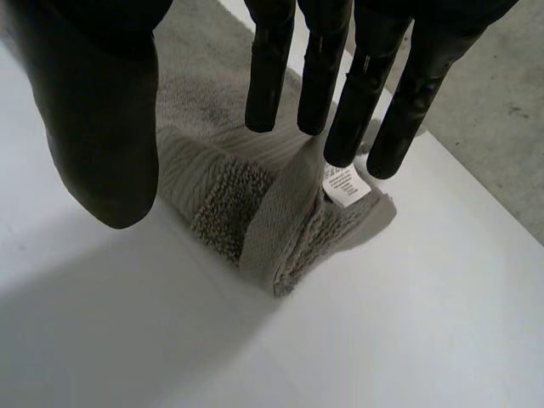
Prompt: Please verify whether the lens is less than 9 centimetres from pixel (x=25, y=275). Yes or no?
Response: no

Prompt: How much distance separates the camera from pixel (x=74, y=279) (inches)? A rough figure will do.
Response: That's 9 inches.

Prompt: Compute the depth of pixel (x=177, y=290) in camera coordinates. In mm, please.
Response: It's 242 millimetres away.

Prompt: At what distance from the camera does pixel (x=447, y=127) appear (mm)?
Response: About 559 millimetres.

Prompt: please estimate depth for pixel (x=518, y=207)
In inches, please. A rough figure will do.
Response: It's 21 inches away.

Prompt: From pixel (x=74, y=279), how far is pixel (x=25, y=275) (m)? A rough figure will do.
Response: Roughly 0.03 metres.

